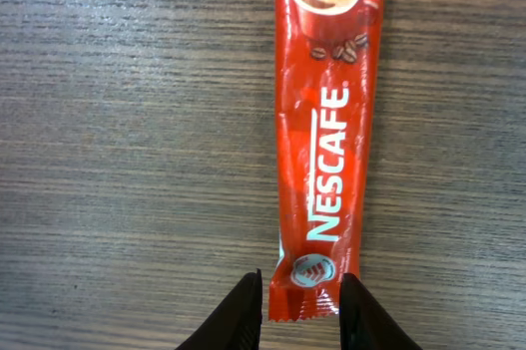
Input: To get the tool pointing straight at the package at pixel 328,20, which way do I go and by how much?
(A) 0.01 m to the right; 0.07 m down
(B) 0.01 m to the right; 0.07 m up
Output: (B)
